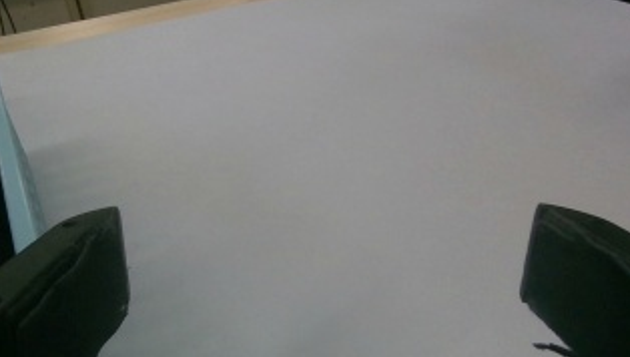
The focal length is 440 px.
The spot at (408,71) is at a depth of 382 mm.
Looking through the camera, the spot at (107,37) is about 401 mm away.
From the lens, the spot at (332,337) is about 187 mm away.
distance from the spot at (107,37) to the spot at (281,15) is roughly 176 mm
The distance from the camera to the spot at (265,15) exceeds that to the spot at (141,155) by 187 mm.
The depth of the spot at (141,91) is 333 mm.
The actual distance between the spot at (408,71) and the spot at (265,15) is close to 172 mm.
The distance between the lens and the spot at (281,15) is 463 mm.
